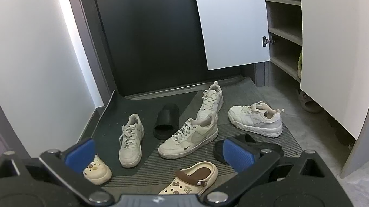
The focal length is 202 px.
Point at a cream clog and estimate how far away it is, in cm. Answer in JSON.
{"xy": [191, 181], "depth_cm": 59.5}
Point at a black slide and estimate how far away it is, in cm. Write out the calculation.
Location: (167, 121)
Edge pixels: (156, 118), (179, 125)
Apparent span = √((179 − 156)² + (125 − 118)²) = 24 px
Real span ≈ 11.8 cm
Distance = focal length × real span / apparent span = 202 × 11.8 / 24 = 99.3 cm
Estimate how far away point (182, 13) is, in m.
1.170
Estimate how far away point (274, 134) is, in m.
0.747
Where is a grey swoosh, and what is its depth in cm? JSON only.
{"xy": [188, 138], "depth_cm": 80.6}
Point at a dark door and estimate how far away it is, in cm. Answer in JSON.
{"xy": [145, 14], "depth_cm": 117.9}
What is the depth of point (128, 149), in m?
0.837
